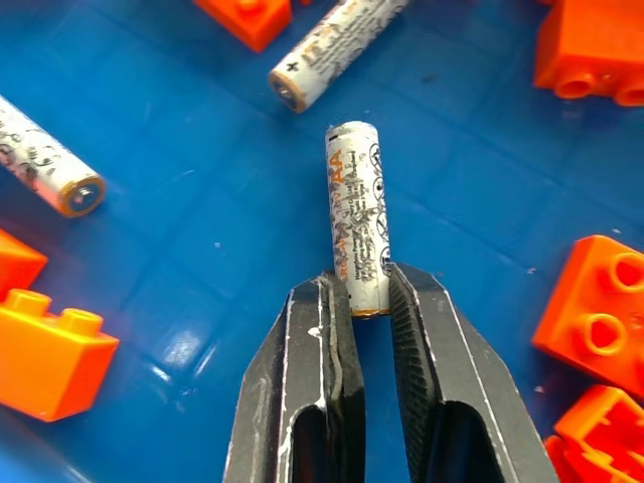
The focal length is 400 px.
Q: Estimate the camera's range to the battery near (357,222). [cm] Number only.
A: 9.8
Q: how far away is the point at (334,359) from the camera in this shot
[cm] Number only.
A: 6.6
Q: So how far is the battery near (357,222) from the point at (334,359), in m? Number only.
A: 0.041
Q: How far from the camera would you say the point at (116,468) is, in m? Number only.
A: 0.102
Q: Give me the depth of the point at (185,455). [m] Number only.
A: 0.101
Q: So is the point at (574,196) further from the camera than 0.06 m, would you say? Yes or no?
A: Yes
